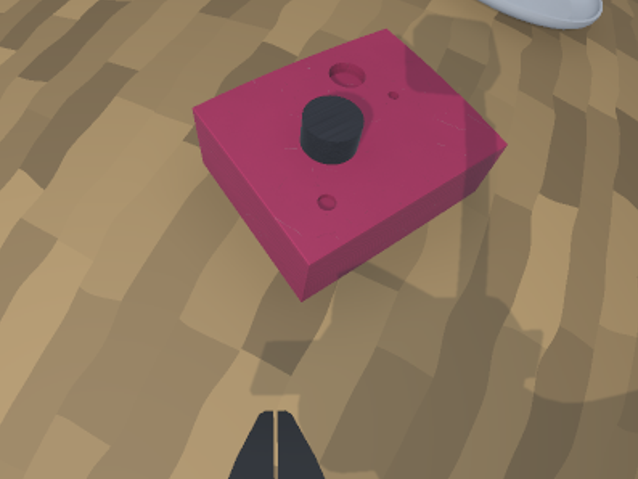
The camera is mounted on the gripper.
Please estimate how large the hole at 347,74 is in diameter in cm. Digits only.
1.9
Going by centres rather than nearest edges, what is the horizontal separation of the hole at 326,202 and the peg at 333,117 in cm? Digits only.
3.2
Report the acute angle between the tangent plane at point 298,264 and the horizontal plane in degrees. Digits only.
89
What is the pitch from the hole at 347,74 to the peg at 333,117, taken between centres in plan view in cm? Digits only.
4.5
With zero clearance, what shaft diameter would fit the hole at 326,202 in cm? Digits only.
0.8
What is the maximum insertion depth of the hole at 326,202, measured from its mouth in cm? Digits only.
0.3
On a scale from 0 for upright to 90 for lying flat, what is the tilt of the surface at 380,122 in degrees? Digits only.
90
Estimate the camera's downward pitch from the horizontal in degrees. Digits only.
63
